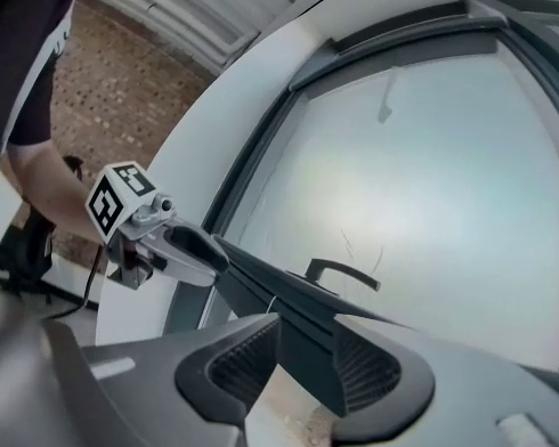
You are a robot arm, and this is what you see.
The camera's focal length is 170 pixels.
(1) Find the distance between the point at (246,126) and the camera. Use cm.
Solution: 63.8 cm
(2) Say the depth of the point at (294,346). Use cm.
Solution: 20.4 cm
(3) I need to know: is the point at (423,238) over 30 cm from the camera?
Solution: No
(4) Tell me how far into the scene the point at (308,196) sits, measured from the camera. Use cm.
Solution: 41.3 cm
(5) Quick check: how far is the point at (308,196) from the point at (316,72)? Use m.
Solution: 0.557 m
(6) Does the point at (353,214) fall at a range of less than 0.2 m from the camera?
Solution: No
